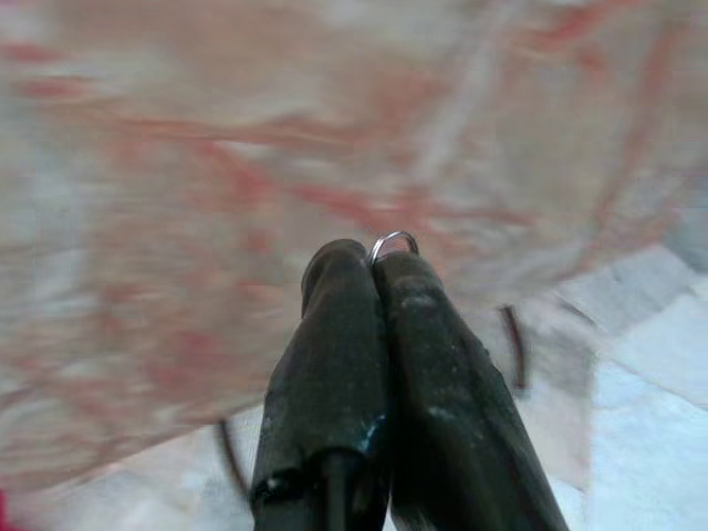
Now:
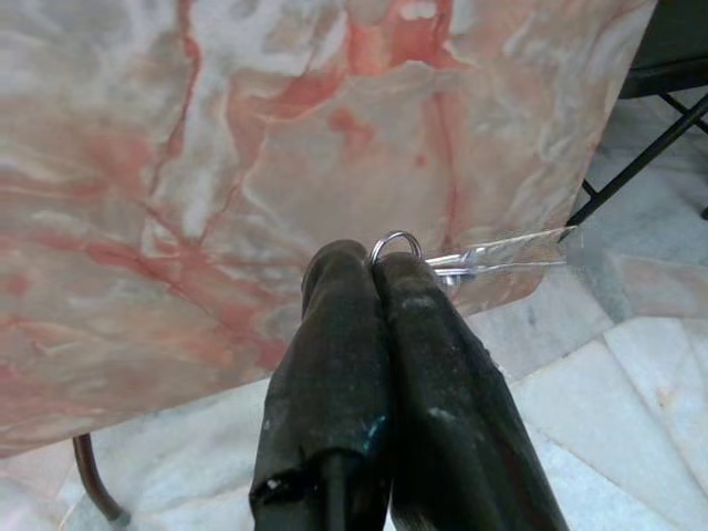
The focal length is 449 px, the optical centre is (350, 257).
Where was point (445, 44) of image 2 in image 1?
out of view
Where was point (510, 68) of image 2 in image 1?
out of view
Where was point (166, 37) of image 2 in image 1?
out of view
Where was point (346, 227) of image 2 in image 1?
[550, 176]
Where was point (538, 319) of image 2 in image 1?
[620, 279]
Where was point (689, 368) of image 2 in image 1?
out of view
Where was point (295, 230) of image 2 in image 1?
[512, 180]
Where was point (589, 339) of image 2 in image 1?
[672, 294]
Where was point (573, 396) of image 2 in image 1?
[668, 348]
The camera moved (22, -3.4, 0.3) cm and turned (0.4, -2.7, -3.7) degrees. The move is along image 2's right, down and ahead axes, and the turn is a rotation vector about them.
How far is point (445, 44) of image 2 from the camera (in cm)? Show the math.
In image 1: out of view, so can't triangulate
Depth ~ 30.8 cm
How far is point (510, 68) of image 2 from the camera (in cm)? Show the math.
In image 1: out of view, so can't triangulate
Depth ~ 33.8 cm
